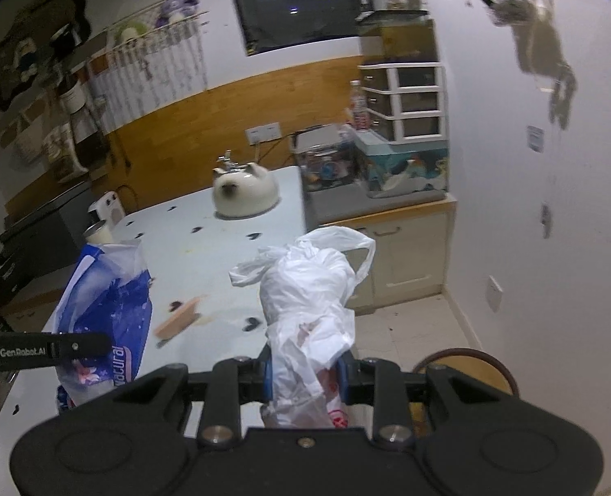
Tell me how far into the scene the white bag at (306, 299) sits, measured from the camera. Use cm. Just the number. 13.2
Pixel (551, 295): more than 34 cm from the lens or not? Yes.
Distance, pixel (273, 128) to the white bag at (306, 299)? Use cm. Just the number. 149.9
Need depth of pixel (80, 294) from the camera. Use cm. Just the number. 16.9
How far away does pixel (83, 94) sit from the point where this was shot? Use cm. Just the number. 120.3
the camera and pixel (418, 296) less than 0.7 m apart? No.
